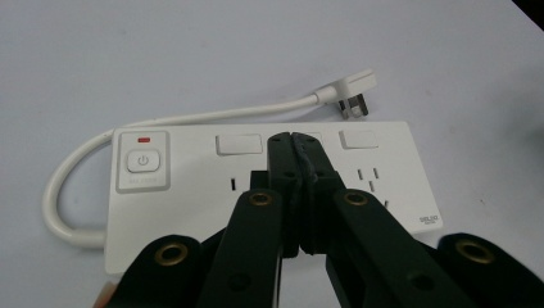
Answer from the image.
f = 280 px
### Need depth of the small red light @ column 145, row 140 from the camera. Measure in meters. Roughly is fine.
0.17

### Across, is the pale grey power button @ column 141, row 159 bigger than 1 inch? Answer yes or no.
No

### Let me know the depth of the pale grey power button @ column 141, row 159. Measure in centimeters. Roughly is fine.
16

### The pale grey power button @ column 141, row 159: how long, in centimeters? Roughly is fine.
2

